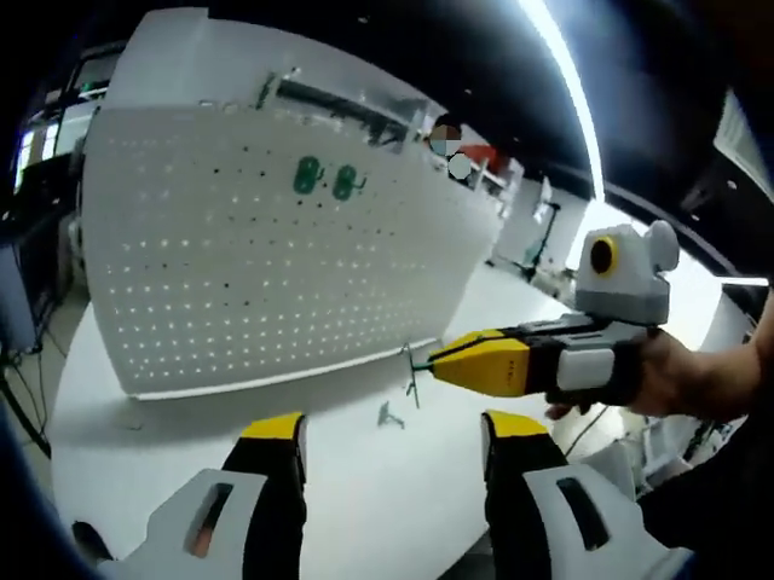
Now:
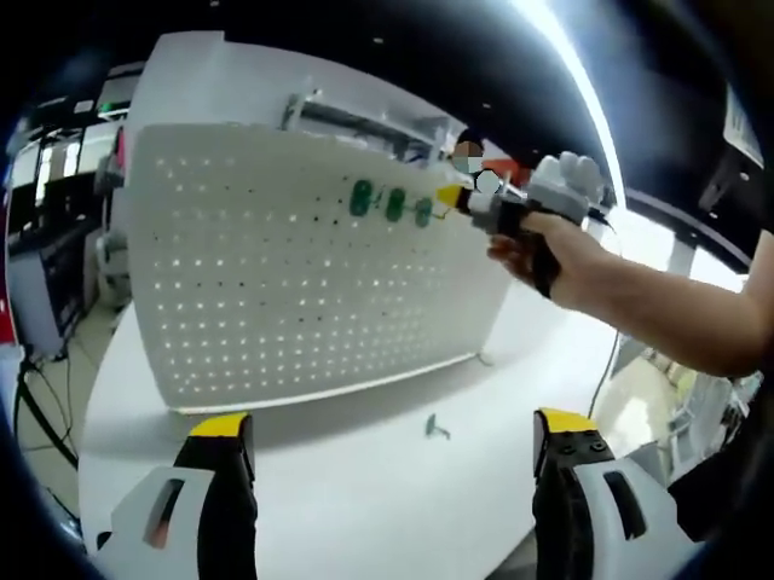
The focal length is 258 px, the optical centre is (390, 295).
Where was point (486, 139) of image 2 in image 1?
[466, 124]
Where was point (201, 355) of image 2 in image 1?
[159, 340]
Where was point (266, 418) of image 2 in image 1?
[230, 403]
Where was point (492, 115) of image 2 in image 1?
[473, 101]
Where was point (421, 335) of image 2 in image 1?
[385, 318]
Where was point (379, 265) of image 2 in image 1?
[344, 246]
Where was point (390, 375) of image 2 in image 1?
[353, 358]
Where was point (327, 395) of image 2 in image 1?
[290, 378]
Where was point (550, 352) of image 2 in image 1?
hidden
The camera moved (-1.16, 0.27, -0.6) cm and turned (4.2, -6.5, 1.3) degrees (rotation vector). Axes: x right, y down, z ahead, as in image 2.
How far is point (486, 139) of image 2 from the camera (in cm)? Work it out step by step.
In image 1: (466, 124)
Lens distortion: too large to triangulate
Depth by eye ≈ 342.7 cm
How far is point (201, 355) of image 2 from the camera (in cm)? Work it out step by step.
In image 1: (159, 340)
Lens distortion: too large to triangulate
Depth by eye ≈ 25.3 cm
